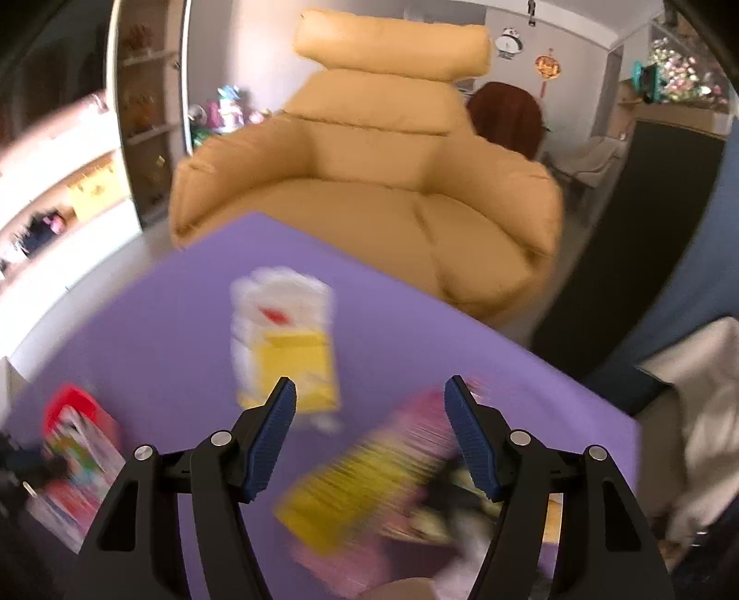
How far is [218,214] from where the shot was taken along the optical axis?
426 mm

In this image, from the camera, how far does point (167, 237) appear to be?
1.191m

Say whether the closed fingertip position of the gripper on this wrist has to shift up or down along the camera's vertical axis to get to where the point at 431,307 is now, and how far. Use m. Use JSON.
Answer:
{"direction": "up", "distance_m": 0.040}

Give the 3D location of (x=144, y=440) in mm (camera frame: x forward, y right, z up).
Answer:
(137, -156, -91)

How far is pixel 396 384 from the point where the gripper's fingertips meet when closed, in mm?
76

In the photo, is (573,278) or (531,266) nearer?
(531,266)

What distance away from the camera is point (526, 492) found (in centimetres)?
5.0

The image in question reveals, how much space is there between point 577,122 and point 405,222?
12.573 feet

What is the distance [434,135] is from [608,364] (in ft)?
2.343

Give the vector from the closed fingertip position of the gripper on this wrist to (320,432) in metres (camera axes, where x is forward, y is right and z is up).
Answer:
(0.040, -0.033, -0.042)

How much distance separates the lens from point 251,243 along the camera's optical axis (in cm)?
28.9

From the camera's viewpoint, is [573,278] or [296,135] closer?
[296,135]

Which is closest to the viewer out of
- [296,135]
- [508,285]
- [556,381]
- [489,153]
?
[556,381]

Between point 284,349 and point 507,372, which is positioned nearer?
point 284,349

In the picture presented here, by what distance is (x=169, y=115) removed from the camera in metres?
1.075

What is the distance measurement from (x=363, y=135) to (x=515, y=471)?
81.9 cm

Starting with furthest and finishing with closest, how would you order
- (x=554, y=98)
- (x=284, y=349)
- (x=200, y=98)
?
(x=554, y=98), (x=200, y=98), (x=284, y=349)

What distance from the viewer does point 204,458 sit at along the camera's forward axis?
61mm

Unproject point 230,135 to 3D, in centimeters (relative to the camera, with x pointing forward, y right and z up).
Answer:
(42.9, -27.0, 34.1)

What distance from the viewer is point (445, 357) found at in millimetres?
221

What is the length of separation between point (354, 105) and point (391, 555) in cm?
91.2

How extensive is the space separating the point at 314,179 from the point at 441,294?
1.460ft

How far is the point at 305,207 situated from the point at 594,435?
535mm

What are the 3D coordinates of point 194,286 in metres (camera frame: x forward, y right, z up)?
(0.236, -0.167, 0.023)

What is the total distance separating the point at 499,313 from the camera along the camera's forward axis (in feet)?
1.443

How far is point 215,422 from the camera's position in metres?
0.161

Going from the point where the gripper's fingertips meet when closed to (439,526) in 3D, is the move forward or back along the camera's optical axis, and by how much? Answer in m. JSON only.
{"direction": "back", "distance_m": 0.020}
